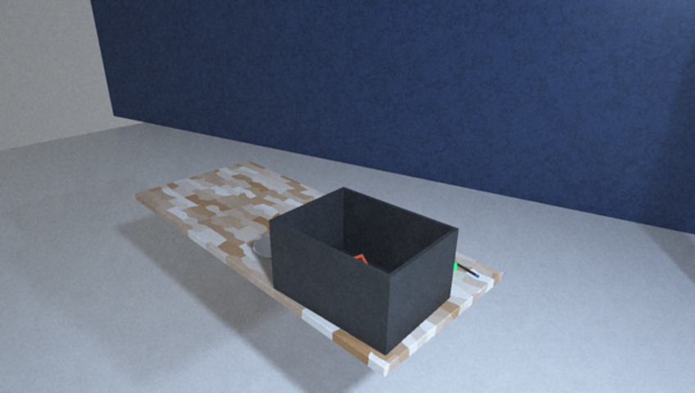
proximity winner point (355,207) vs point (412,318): point (412,318)
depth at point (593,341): 7.1 feet
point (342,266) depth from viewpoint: 3.6 feet
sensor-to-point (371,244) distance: 4.7 feet
